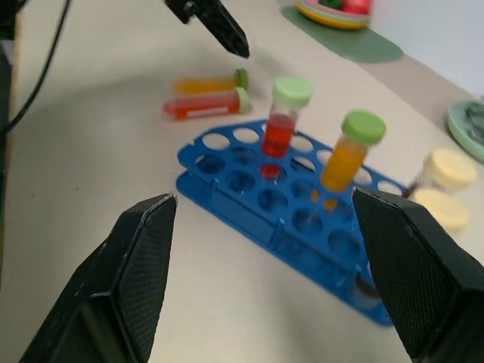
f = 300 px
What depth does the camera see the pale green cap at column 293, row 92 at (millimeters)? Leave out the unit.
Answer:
248
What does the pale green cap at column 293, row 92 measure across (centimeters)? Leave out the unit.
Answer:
3.4
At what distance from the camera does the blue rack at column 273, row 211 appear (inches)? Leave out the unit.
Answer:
10.3
